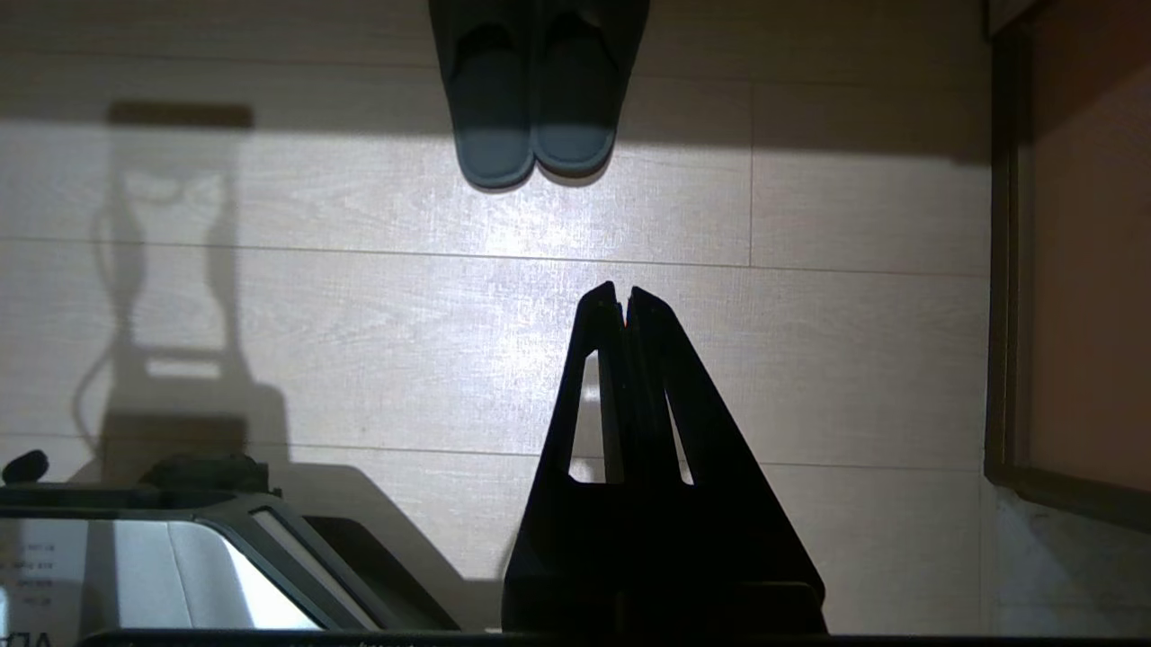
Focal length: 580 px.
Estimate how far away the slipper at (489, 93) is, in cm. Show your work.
True size ≈ 8.4 cm
Edge pixels: (446, 94), (528, 93)
Apparent size = √((528 - 446)² + (94 - 93)²) = 82 px
Depth = focal length × true size / apparent size = 580 × 8.4 / 82 = 59.4 cm
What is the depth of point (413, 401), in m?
0.581
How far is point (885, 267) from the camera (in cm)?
59.5
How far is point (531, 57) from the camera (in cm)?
58.6
